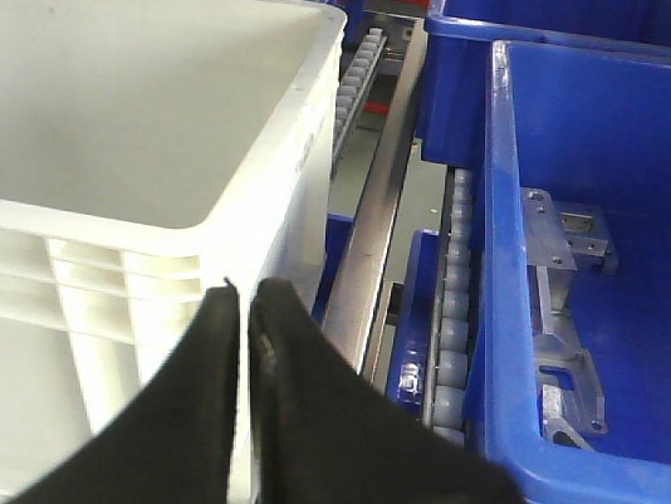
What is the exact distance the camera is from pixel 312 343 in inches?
3.72

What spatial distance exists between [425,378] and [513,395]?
232mm

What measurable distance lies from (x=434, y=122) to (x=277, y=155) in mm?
413

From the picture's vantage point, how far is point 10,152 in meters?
0.495

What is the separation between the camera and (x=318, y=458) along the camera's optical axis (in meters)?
0.065

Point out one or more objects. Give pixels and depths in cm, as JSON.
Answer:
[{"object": "metal rail", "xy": [372, 225], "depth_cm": 54.0}, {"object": "blue bin", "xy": [628, 263], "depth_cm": 55.3}, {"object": "metal bracket", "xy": [561, 301], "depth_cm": 48.8}]

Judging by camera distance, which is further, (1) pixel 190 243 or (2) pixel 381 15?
(2) pixel 381 15

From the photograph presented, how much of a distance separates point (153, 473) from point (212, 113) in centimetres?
39.6

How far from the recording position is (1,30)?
1.445 ft

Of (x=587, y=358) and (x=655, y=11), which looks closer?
(x=587, y=358)

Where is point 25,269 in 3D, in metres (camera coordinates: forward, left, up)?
(0.222, 0.107, -0.006)

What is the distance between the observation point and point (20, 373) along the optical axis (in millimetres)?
264

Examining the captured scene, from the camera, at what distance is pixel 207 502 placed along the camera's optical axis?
61 mm

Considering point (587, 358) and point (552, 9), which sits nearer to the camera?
point (587, 358)

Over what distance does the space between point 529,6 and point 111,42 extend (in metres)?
0.666

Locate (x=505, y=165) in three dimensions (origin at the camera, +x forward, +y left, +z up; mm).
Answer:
(360, -100, 51)

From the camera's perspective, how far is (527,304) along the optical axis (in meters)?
0.269

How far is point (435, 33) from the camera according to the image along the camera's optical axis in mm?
574
